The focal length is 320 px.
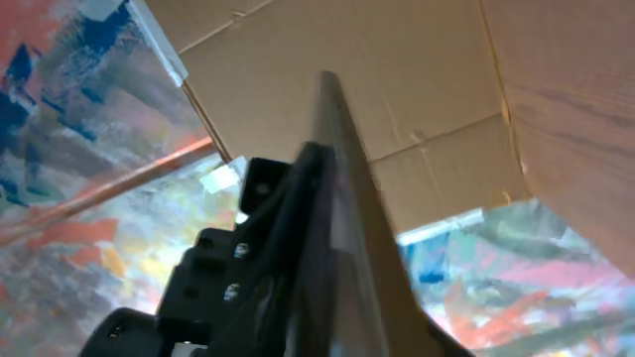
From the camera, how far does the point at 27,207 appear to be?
854mm

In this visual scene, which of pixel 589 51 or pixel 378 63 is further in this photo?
pixel 378 63

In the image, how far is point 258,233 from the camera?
154 mm

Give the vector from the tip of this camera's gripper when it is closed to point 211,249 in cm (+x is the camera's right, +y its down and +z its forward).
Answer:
(-5.0, 0.0, 6.1)

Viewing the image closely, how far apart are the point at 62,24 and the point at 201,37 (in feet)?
0.989

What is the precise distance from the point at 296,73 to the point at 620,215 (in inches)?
22.07

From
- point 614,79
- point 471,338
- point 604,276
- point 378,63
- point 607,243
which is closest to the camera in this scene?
point 614,79

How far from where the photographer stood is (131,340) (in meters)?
0.128

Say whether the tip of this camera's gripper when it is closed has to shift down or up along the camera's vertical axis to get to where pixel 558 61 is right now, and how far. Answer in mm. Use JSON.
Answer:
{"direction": "up", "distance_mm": 184}

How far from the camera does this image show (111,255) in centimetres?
89.3

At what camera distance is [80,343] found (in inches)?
41.48

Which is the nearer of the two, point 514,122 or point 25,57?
point 514,122

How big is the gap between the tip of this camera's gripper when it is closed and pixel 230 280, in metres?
0.061

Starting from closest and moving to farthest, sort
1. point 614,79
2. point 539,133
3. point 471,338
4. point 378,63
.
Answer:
point 614,79, point 539,133, point 378,63, point 471,338

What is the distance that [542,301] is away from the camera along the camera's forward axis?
32.02 inches

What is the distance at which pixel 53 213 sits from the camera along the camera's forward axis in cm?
85.5

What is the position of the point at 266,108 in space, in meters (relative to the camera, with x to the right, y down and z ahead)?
(-0.103, -0.146, 0.692)

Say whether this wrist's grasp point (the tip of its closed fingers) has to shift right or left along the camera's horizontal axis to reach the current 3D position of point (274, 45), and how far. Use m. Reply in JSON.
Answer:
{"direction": "left", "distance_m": 0.080}

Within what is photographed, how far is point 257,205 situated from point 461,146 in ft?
2.015

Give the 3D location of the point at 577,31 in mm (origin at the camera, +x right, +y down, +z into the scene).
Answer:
(295, -163, 357)

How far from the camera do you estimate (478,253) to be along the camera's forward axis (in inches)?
30.99

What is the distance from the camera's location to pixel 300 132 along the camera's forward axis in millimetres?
706

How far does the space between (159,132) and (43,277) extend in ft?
2.086

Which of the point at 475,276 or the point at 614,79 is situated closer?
the point at 614,79

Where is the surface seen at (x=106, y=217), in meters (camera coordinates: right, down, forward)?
(-0.549, 0.109, 0.845)

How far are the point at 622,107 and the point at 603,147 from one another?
0.073 m

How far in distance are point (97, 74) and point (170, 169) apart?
252 millimetres
